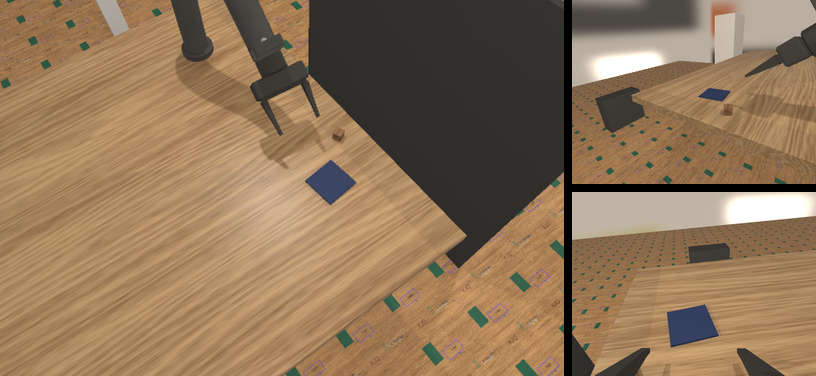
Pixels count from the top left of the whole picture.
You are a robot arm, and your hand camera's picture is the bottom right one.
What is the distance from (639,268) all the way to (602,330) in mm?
1270

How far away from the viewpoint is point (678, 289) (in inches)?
16.25

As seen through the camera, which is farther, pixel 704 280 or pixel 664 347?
pixel 704 280

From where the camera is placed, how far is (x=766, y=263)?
19.54 inches

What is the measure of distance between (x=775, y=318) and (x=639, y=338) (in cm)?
26.1

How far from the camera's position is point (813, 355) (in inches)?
9.38

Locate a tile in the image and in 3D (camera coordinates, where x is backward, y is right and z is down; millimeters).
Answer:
(690, 325), at (-299, -7, 79)

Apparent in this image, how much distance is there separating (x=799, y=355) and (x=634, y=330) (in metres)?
0.284

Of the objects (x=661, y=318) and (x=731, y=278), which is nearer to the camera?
(x=661, y=318)

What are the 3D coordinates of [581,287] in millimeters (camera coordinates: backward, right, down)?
(-2177, -1563, 49)

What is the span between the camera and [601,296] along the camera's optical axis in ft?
6.449

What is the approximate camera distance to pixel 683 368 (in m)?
0.235

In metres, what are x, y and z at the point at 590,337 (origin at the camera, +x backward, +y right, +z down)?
(-1.419, -0.930, 0.481)

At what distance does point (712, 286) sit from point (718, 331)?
14.8 centimetres

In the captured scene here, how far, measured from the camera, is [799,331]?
275 mm

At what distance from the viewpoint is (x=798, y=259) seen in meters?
0.504

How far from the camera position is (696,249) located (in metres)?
1.867

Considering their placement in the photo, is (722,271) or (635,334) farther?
(722,271)
